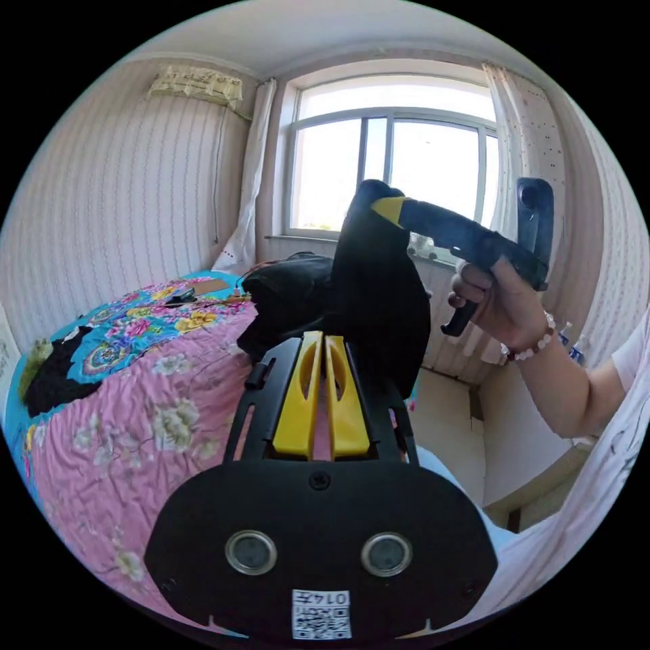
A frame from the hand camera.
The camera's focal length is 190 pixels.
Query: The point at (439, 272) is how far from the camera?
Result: Approximately 131.9 cm.
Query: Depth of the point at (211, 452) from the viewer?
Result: That's 36.4 cm.
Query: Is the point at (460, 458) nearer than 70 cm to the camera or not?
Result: Nope.
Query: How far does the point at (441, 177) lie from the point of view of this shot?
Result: I'd say 113.8 cm.
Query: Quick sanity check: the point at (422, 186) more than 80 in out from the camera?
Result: Nope.
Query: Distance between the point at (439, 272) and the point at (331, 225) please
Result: 118.6 cm or so.
